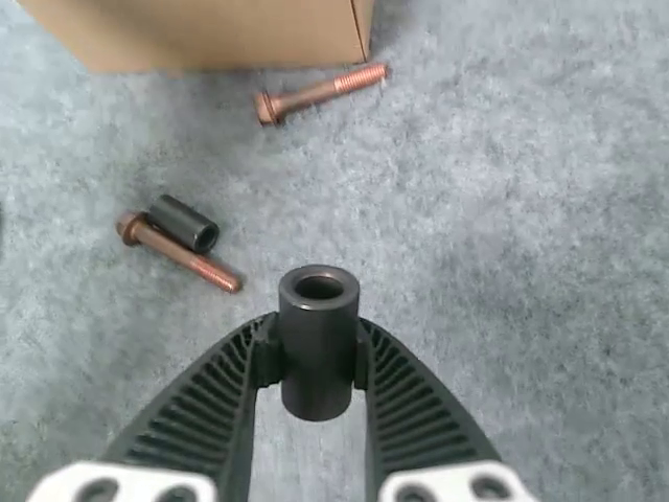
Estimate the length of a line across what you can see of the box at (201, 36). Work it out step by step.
Actual span ≈ 18.0 cm
Edges: (55, 36), (369, 36)
Apparent span = 369 - 55 = 314 px
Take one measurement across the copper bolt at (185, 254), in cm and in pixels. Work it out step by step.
Actual span ≈ 7.4 cm
Edges: (118, 221), (240, 282)
Apparent span = √((240 - 118)² + (282 - 221)²) = 136 px
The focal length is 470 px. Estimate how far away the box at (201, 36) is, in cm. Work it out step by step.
Distance = focal length · actual span / apparent span = 470 · 18.0 / 314 = 26.9 cm
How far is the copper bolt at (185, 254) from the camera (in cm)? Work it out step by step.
Distance = focal length · actual span / apparent span = 470 · 7.4 / 136 = 25.6 cm
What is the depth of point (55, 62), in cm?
31.8
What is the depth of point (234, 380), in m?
0.102
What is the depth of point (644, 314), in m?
0.200
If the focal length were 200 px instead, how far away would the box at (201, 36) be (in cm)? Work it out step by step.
Distance = focal length · actual span / apparent span = 200 · 18.0 / 314 = 11.5 cm
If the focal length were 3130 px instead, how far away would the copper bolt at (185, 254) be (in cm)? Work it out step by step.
Distance = focal length · actual span / apparent span = 3130 · 7.4 / 136 = 170.3 cm
